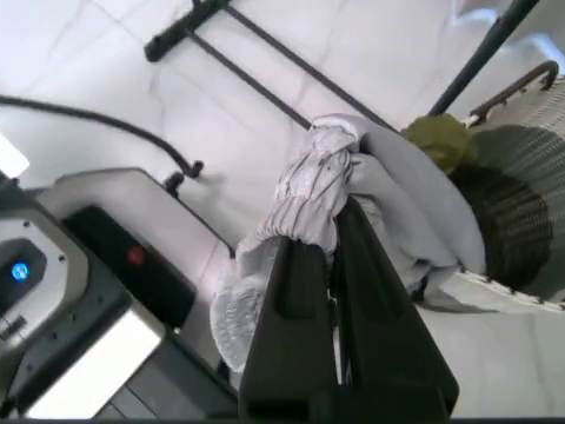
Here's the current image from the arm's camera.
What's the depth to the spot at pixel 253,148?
1023 mm.
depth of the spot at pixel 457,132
510 mm.
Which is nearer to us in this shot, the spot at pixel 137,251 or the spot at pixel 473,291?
The spot at pixel 473,291.
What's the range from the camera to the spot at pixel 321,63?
1108 mm.
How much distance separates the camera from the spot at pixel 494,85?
1110 mm.
